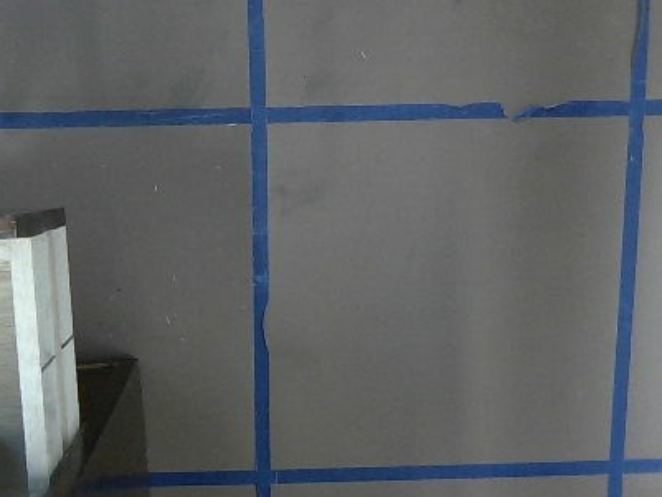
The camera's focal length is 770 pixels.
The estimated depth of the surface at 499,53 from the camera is 19 inches.
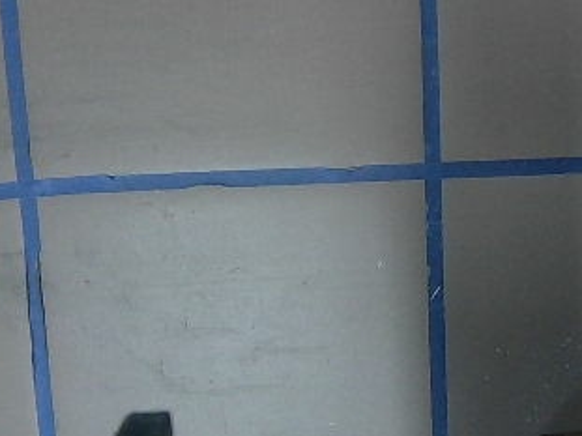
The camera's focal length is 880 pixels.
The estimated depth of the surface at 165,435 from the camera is 6 inches.
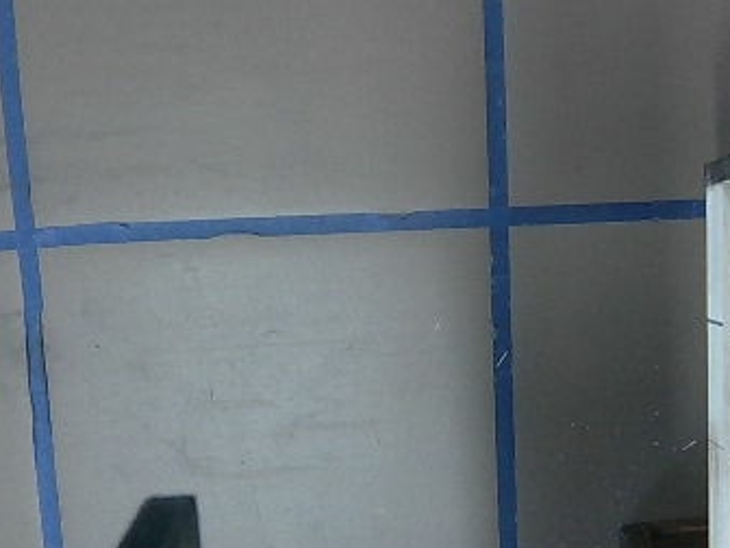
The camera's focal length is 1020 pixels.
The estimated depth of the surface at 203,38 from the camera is 20 inches.
